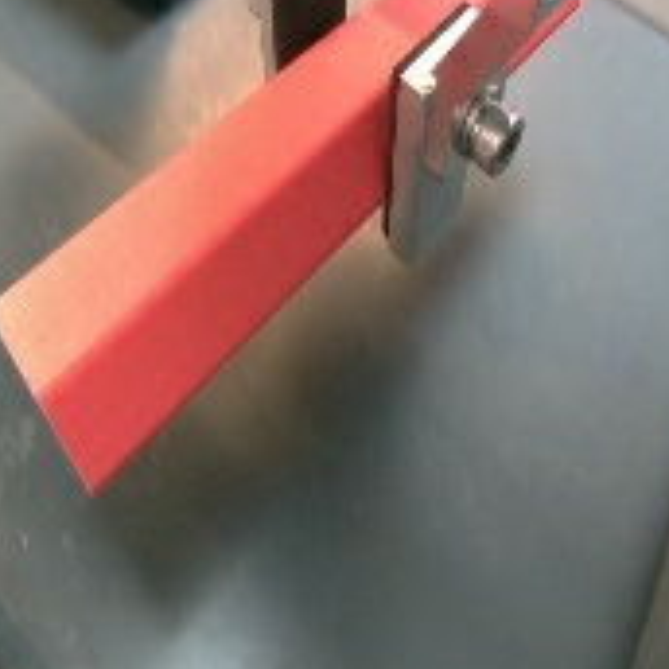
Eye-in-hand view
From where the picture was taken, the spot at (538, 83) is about 213 millimetres away.
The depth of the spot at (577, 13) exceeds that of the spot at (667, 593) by 101 millimetres.
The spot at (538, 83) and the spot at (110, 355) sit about 169 millimetres from each other.
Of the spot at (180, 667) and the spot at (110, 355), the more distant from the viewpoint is the spot at (180, 667).
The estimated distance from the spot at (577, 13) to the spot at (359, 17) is 128 millimetres.
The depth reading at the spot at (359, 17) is 145 millimetres.
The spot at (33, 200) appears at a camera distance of 184 millimetres.
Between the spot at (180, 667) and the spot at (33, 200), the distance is 116 millimetres.
